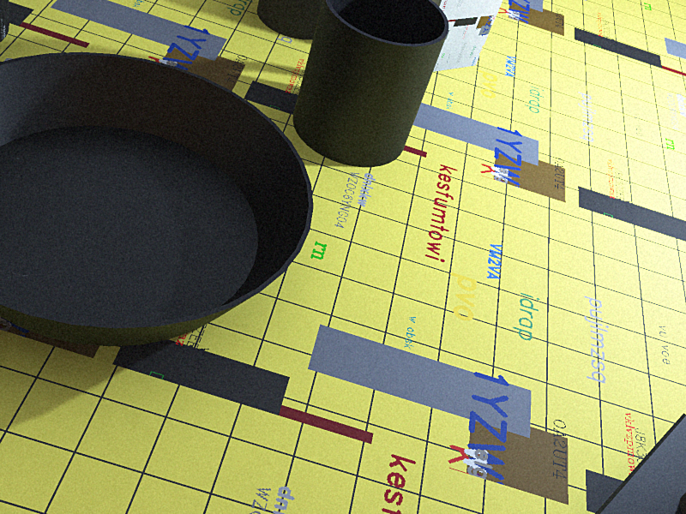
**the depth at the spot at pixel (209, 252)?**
55.1 cm

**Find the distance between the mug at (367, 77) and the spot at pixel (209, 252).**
16.3 cm

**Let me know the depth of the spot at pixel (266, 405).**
48.6 cm

